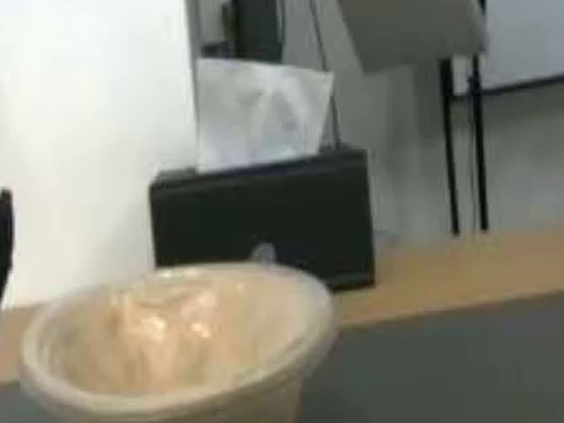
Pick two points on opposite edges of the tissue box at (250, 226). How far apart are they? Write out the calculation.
Actual size ≈ 19.7 cm
Edges: (154, 235), (371, 216)
Size in pixels = sqrt((371 - 154)^2 + (235 - 216)^2) = 218 px
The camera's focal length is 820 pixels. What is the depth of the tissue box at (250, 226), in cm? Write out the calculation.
Depth = focal length * actual size / size in pixels = 820 * 19.7 / 218 = 74.1 cm
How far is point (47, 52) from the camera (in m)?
0.886
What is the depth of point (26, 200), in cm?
89.7
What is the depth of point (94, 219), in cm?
90.2
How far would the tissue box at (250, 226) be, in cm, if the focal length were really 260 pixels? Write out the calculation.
Depth = focal length * actual size / size in pixels = 260 * 19.7 / 218 = 23.5 cm
